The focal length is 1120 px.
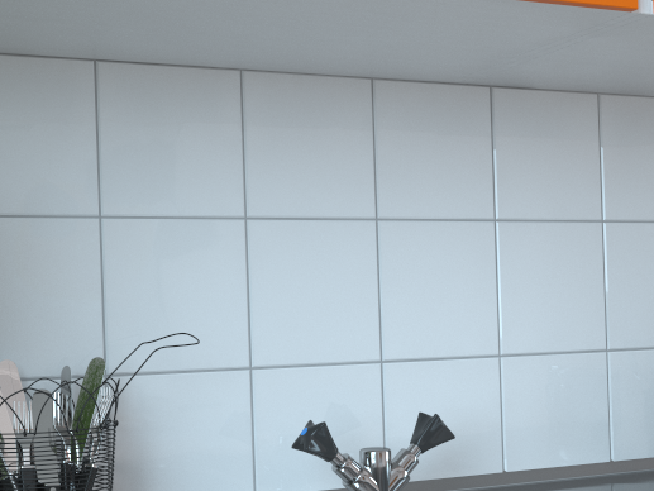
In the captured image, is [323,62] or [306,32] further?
[323,62]

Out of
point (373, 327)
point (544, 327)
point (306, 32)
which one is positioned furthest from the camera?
point (544, 327)

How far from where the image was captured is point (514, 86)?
1599 mm

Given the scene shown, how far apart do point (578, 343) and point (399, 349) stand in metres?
0.30

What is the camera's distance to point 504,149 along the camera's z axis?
158 cm

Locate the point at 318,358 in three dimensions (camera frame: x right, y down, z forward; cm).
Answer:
(-1, 14, 143)

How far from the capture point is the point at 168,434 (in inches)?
52.2

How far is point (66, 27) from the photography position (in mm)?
1182

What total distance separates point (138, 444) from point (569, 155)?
75 cm

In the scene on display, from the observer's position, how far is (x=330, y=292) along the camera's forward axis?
1.44 m

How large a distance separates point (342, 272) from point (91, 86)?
15.5 inches

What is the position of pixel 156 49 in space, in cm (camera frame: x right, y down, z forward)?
(-20, -22, 130)

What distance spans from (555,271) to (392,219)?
271mm

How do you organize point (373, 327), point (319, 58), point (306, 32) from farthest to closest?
point (373, 327) > point (319, 58) > point (306, 32)

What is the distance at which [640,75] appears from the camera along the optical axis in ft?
5.13

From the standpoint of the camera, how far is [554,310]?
160cm

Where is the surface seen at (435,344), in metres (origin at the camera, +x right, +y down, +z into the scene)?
(0.15, 0.13, 1.51)

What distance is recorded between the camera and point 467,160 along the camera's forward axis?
155cm

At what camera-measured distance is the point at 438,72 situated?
149 cm

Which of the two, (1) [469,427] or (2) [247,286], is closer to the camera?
(2) [247,286]

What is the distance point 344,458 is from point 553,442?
42cm

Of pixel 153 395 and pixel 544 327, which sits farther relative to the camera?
pixel 544 327

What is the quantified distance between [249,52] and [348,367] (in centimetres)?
42
